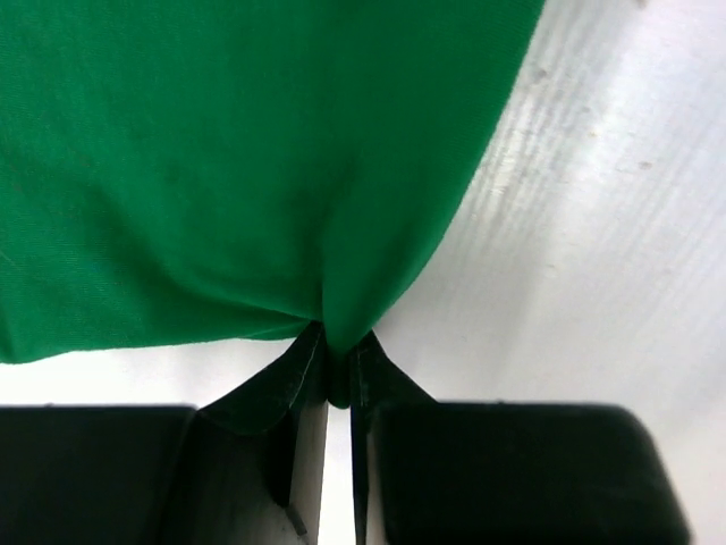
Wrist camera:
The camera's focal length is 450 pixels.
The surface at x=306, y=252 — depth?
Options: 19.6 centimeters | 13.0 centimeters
13.0 centimeters
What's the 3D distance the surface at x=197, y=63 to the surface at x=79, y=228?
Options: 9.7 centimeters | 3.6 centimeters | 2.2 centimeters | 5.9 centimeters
5.9 centimeters
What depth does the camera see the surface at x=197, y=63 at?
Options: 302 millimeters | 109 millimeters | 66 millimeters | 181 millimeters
109 millimeters
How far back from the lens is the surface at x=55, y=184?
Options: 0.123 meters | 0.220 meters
0.123 meters
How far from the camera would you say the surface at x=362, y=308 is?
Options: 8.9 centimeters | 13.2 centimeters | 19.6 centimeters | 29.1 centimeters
13.2 centimeters
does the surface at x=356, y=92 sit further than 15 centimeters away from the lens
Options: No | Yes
No
